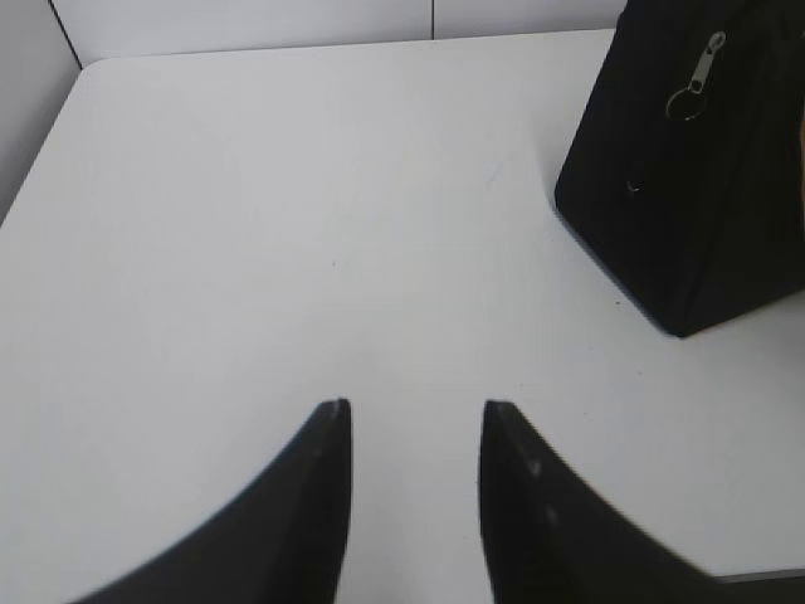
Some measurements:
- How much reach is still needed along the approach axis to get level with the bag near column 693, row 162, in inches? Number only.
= 10.3
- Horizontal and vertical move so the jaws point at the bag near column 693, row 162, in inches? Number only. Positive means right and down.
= (6.4, -0.4)
